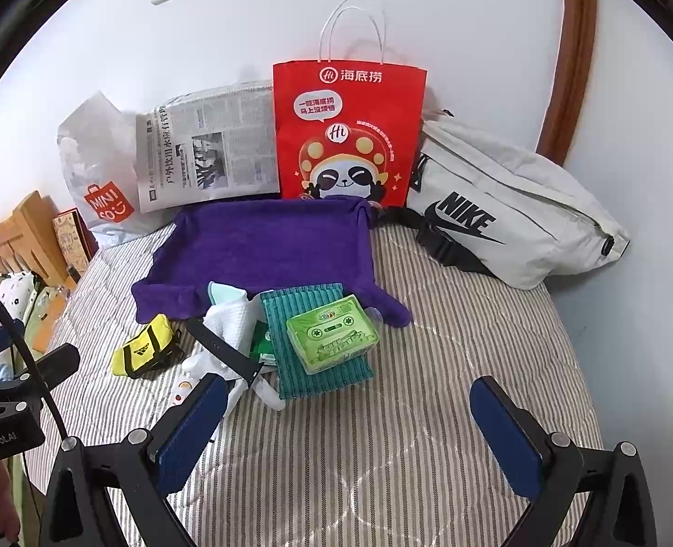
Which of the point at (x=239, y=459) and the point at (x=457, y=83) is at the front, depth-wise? The point at (x=239, y=459)
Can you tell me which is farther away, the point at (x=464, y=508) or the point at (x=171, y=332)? The point at (x=171, y=332)
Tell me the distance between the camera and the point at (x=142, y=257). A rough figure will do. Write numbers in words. Forty-five centimetres
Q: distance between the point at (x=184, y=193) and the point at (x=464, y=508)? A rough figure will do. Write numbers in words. Sixty-two centimetres
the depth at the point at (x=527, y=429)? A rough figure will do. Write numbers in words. Six centimetres
